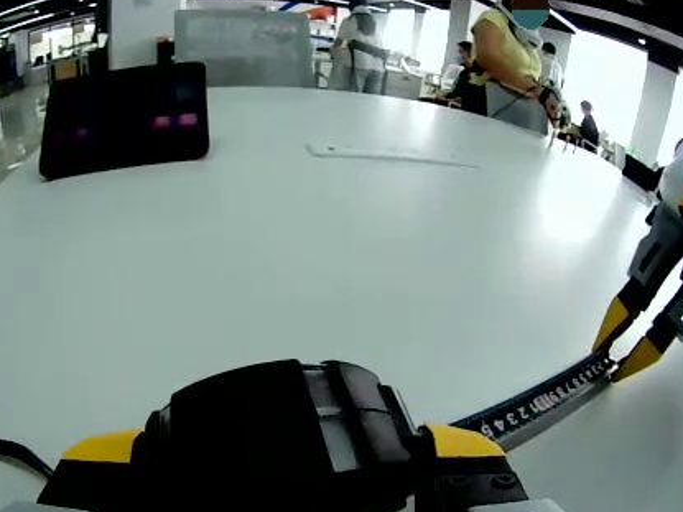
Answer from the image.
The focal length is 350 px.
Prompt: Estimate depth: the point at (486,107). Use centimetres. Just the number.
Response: 131.2

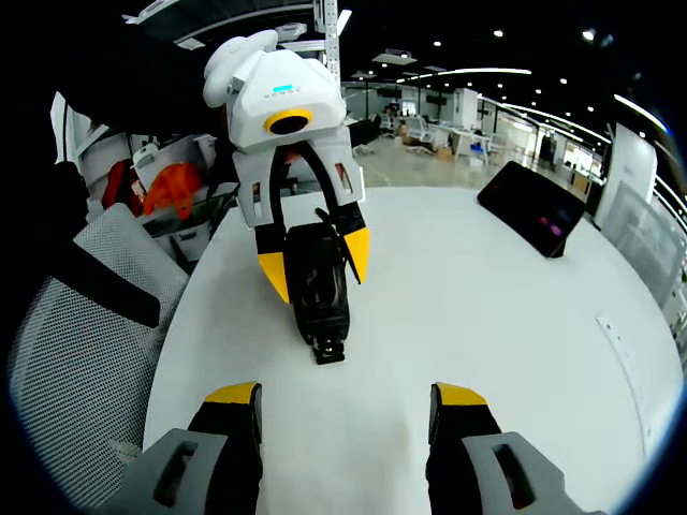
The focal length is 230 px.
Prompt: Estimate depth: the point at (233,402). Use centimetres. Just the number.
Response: 7.9

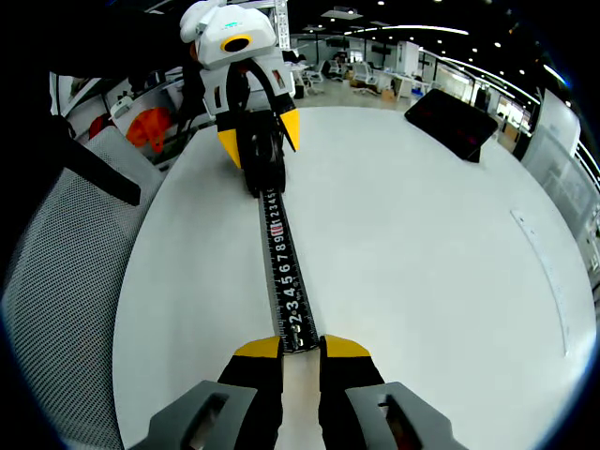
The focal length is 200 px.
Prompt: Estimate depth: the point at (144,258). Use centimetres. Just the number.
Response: 17.8

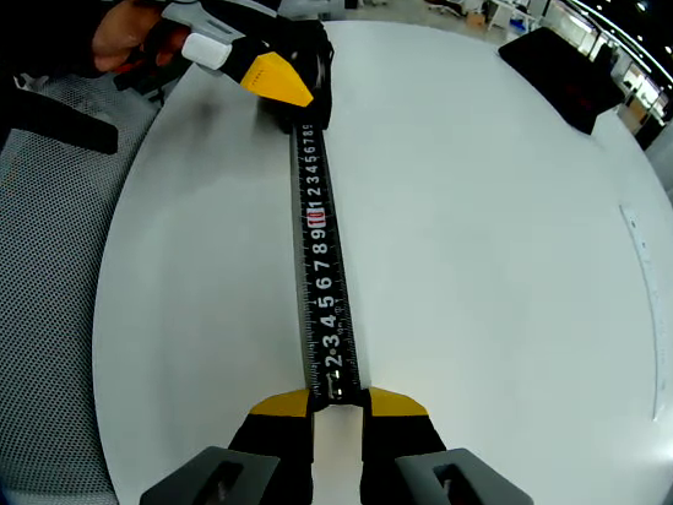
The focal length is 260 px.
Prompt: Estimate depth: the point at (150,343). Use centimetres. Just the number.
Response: 13.3

